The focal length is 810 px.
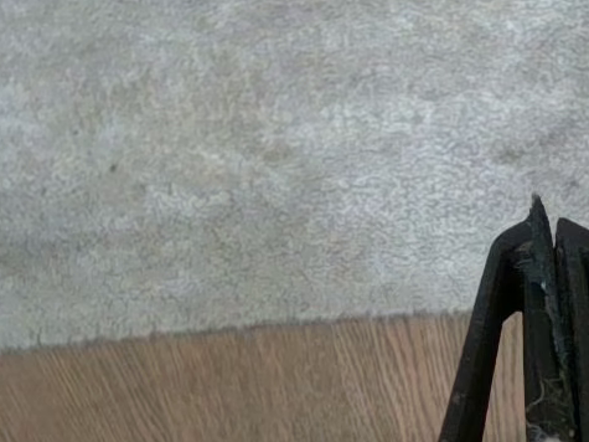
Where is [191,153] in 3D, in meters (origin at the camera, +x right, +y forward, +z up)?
(-0.056, 0.494, 0.037)

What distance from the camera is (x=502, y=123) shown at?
17.05 inches

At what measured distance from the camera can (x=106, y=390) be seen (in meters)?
0.576

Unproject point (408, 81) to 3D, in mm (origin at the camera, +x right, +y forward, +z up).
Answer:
(63, 444, 75)

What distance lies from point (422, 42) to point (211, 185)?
0.150 metres

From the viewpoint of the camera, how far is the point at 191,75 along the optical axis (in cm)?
47.8

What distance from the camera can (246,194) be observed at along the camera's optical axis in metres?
0.494

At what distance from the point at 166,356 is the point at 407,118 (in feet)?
0.756

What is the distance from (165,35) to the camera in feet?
1.558

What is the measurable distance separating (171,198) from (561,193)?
8.99 inches

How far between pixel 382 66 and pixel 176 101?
0.391ft

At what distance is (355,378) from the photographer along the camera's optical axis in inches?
20.87

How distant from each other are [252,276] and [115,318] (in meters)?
0.097

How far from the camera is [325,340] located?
0.525 m

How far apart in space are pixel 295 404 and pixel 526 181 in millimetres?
221

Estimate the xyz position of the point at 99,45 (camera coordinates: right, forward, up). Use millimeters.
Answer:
(-102, 486, 94)

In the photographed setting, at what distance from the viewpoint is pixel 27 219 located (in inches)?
21.09

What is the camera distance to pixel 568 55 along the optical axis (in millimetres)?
413
